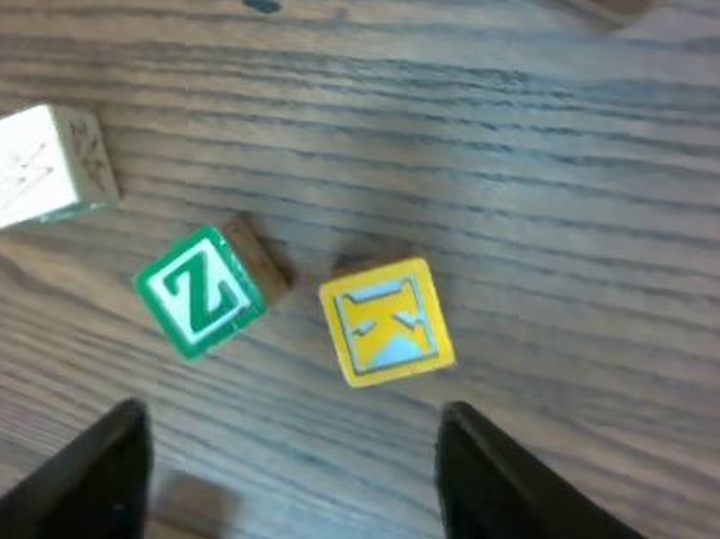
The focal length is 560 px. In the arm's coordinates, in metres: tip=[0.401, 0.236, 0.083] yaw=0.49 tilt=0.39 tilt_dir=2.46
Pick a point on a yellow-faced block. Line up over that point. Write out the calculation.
Yellow-faced block: pixel (387, 321)
Where the gripper would land: (325, 340)
Gap right in the image ≈ 0.017 m
Gap up in the image ≈ 0.006 m
Image right, in the arm's axes = (cos(yaw), sin(yaw)) = (cos(0.49), sin(0.49)) = (0.882, 0.471)
Image up, in the arm's axes = (-sin(yaw), cos(yaw)) = (-0.471, 0.882)
Move = gap right · image right + gap up · image up = 0.017 · (0.882, 0.471) + 0.006 · (-0.471, 0.882) = (0.012, 0.013) m
New position = tip + move = (0.401, 0.236) + (0.012, 0.013) = (0.413, 0.249) m
Length of the move = √(0.012² + 0.013²) = 0.018 m
Lined up before moving (within 0.02 m)? 0.018 < 0.02, so yes
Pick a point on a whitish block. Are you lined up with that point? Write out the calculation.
Whitish block: pixel (40, 165)
Where the gripper would land: (325, 340)
Gap right in the image ≈ -0.084 m
Gap up in the image ≈ 0.047 m
Image right, in the arm's axes = (cos(yaw), sin(yaw)) = (cos(0.49), sin(0.49)) = (0.882, 0.471)
Image up, in the arm's axes = (-sin(yaw), cos(yaw)) = (-0.471, 0.882)
Move = gap right · image right + gap up · image up = -0.084 · (0.882, 0.471) + 0.047 · (-0.471, 0.882) = (-0.096, 0.002) m
New position = tip + move = (0.401, 0.236) + (-0.096, 0.002) = (0.305, 0.238) m
Length of the move = √((-0.096)² + 0.002²) = 0.096 m
Lined up (within 0.02 m)? 0.096 ≥ 0.02, so no
